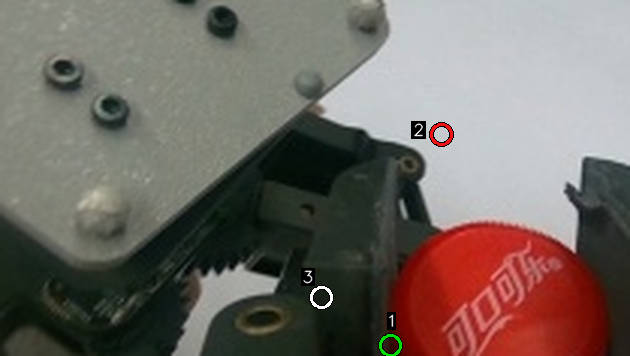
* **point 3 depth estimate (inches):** 3.5
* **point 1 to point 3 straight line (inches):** 0.6
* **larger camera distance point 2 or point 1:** point 2
